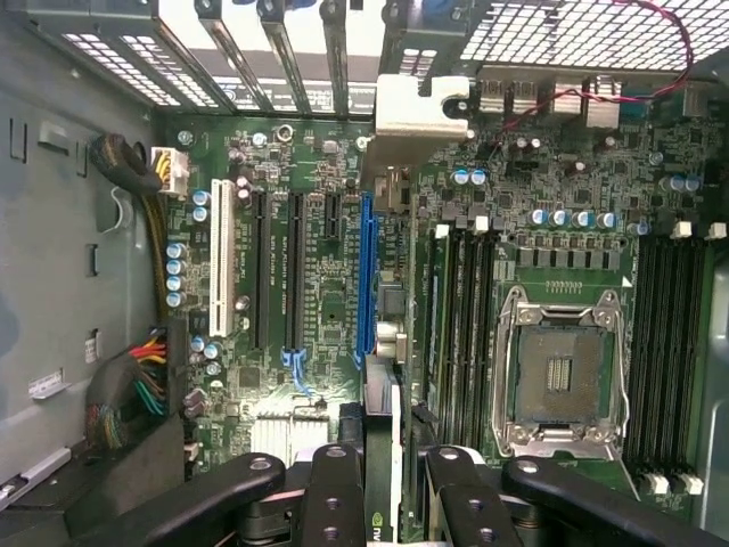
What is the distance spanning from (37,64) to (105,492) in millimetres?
159

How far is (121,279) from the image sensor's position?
0.223m

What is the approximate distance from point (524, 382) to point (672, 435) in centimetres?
9.9

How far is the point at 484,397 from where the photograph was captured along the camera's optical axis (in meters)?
0.264

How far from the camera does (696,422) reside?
26.7 cm

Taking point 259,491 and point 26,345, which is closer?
point 259,491

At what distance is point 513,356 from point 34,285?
23.5cm

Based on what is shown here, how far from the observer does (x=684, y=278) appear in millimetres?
262

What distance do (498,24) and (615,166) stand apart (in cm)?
12.6

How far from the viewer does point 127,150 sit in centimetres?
20.4

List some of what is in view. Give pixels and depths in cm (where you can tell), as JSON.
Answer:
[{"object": "gpu", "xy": [395, 432]}, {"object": "CPU socket", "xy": [559, 377], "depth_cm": 26.4}, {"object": "motherboard", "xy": [330, 308], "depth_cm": 26.0}]

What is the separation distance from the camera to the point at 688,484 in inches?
10.06

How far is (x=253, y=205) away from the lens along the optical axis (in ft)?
0.826

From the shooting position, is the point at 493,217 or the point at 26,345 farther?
the point at 493,217

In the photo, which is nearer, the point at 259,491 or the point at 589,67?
the point at 259,491

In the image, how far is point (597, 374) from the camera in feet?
0.868

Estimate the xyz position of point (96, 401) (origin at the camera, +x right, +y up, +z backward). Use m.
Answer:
(-0.116, -0.053, -0.192)

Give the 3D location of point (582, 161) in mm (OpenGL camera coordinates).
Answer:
(127, 68, -258)
